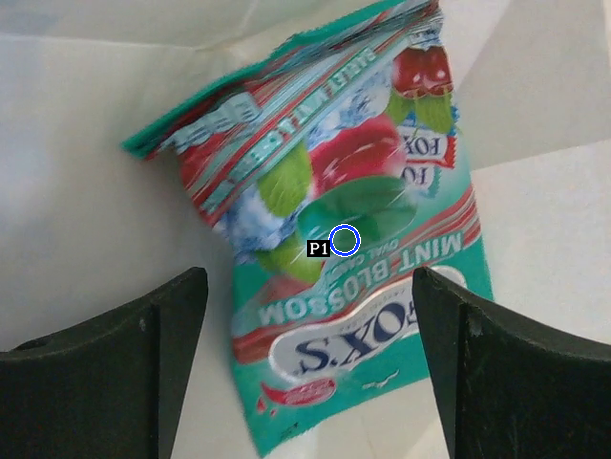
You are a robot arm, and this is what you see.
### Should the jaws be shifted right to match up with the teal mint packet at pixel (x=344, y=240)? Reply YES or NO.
YES

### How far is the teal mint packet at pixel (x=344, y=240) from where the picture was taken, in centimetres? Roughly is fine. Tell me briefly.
Its depth is about 14cm.

